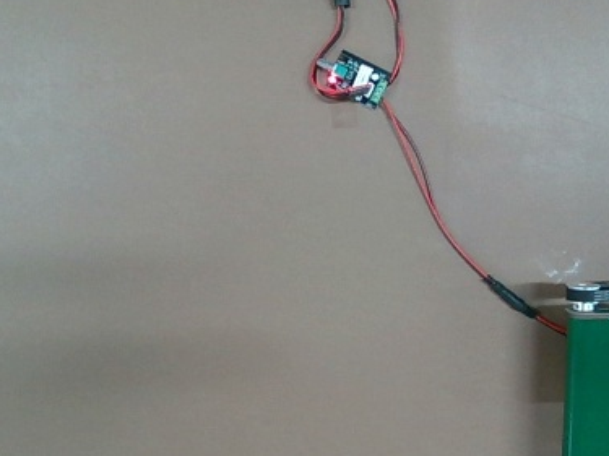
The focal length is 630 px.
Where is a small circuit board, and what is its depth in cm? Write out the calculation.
Position in the image: (351, 72)
Endpoints: (334, 67), (384, 92)
Apparent size = sqrt((384 - 334)^2 + (92 - 67)^2) = 56 px
True size ≈ 5.0 cm
Distance from the camera = focal length * true size / apparent size = 630 * 5.0 / 56 = 56.2 cm
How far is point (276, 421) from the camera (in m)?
0.603
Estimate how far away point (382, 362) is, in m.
0.598
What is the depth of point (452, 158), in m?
0.575
